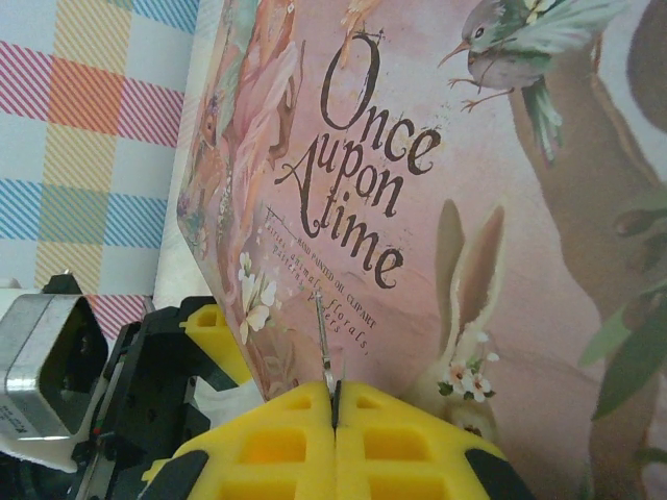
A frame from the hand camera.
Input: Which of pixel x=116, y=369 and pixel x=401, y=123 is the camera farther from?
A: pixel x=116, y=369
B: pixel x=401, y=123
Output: A
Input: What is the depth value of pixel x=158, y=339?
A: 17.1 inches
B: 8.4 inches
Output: B
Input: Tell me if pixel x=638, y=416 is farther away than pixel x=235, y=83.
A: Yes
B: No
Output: B
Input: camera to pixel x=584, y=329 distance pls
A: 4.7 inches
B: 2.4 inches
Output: B
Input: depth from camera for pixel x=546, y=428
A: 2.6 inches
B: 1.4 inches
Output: A
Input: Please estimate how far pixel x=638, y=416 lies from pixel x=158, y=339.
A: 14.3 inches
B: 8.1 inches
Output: B
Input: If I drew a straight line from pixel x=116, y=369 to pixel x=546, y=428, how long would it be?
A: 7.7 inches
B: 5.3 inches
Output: A
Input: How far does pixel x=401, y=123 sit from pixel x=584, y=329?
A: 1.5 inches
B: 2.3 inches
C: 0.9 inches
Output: B
